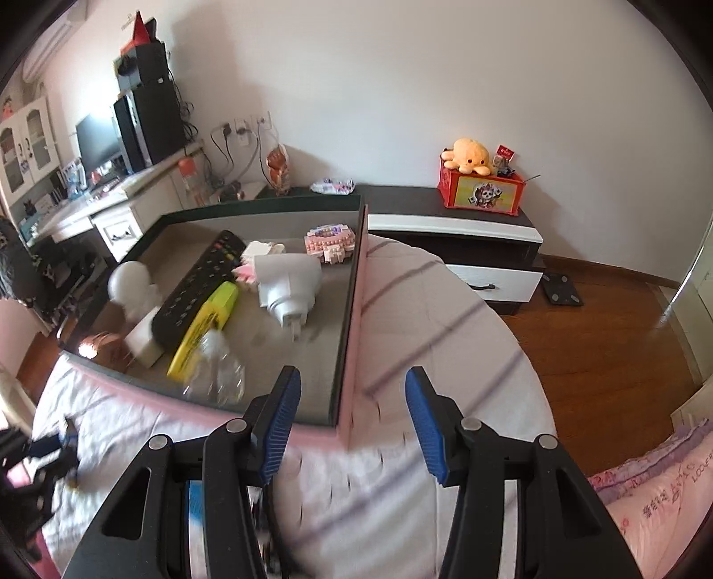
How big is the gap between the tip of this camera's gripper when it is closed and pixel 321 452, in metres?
0.068

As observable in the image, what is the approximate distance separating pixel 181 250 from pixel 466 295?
35.9 centimetres

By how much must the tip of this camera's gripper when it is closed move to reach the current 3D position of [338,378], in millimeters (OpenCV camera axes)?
(-8, 1, 8)

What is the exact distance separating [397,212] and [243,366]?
903 millimetres

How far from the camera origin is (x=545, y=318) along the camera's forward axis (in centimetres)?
108.5

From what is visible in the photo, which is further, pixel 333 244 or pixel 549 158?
pixel 549 158

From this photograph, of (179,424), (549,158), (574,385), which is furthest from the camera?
(549,158)

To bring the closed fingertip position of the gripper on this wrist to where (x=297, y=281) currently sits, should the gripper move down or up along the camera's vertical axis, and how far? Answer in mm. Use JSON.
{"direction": "up", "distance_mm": 54}

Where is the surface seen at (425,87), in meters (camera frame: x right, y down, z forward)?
(0.296, -0.866, 0.811)

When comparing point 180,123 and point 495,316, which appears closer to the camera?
point 495,316

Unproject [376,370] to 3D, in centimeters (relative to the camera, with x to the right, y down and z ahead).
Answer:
(1.8, 4.8, 19.8)

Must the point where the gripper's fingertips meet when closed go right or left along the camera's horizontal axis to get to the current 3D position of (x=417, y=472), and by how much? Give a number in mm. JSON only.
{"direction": "right", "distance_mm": 40}

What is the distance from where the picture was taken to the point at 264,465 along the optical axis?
65mm

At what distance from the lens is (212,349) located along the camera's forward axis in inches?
7.59

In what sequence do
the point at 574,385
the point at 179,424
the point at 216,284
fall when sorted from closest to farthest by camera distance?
1. the point at 179,424
2. the point at 216,284
3. the point at 574,385

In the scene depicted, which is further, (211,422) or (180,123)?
(180,123)

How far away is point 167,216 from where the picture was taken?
11.90 inches

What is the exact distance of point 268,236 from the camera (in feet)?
1.043

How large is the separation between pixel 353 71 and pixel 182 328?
1120 millimetres

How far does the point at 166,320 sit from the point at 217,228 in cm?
16.2

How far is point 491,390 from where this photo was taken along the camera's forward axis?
0.177 m

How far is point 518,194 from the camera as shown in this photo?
2.921 feet

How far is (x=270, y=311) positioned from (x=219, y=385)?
72 millimetres

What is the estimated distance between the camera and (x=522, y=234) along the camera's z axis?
0.866 meters

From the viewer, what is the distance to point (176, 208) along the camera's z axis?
0.940 metres

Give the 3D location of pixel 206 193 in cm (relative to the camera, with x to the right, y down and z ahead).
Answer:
(-63.9, -49.2, 102.2)

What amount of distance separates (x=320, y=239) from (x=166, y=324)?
0.167 m
